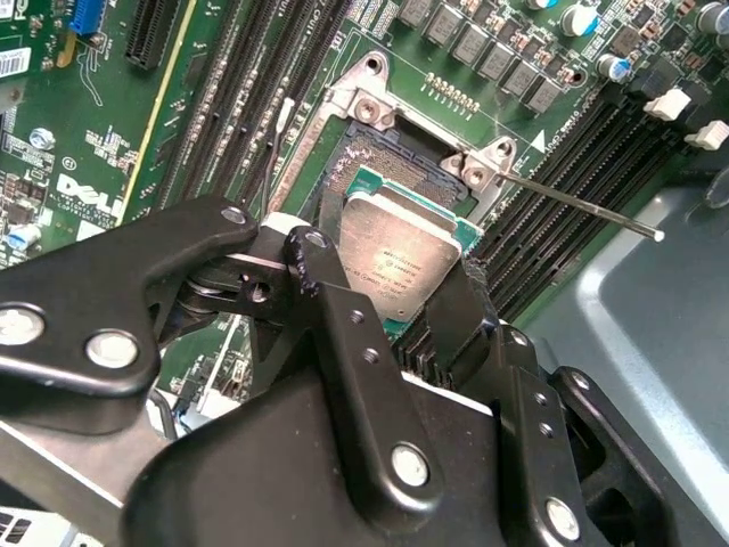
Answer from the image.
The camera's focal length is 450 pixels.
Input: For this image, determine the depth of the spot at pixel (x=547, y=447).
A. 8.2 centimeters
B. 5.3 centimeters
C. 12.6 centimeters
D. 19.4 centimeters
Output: A. 8.2 centimeters
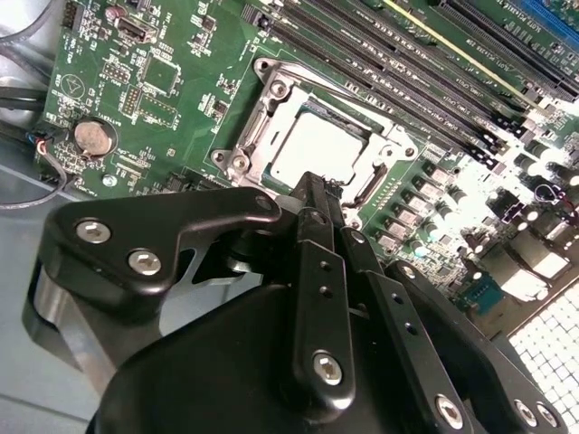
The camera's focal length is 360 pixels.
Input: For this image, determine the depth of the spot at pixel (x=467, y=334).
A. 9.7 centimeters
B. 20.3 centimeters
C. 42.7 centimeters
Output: A. 9.7 centimeters
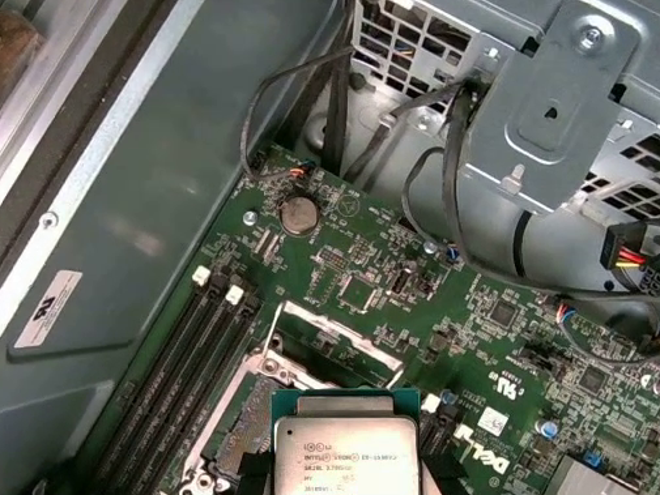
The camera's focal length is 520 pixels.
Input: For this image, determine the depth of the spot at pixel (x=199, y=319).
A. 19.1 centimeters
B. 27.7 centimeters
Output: B. 27.7 centimeters
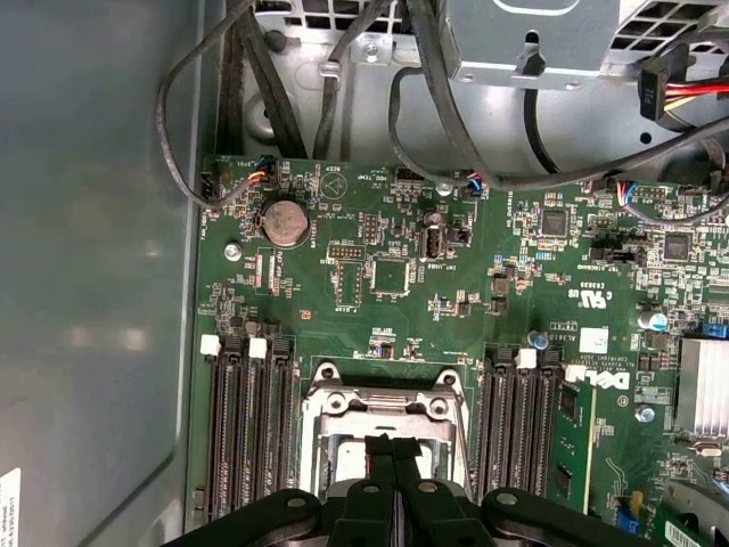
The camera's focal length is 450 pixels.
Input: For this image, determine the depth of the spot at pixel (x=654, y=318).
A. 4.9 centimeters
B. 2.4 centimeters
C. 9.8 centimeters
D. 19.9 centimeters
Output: D. 19.9 centimeters
